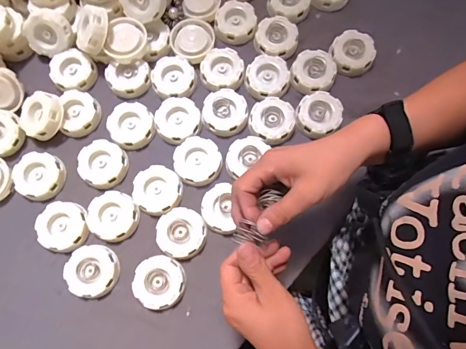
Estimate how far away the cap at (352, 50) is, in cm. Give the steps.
Edge pixels: (328, 51), (376, 51)
Actual size ≈ 6.9 cm
Size in the image = 376 − 328 = 48 px
Focal length ≈ 380 px
Distance from the camera = focal length × actual size ÷ size in the image = 380 × 6.9 ÷ 48 = 54.6 cm
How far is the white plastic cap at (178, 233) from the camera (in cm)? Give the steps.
Edge pixels: (181, 207), (181, 260)
Actual size ≈ 6.7 cm
Size in the image = 260 − 207 = 53 px
Distance from the camera = focal length × actual size ÷ size in the image = 380 × 6.7 ÷ 53 = 48.0 cm
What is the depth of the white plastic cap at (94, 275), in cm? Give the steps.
Edge pixels: (62, 270), (120, 270)
Actual size ≈ 7.0 cm
Size in the image = 120 − 62 = 58 px
Distance from the camera = focal length × actual size ÷ size in the image = 380 × 7.0 ÷ 58 = 45.9 cm
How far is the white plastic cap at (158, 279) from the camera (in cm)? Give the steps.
Edge pixels: (159, 255), (159, 310)
Actual size ≈ 6.8 cm
Size in the image = 310 − 255 = 55 px
Distance from the camera = focal length × actual size ÷ size in the image = 380 × 6.8 ÷ 55 = 47.0 cm
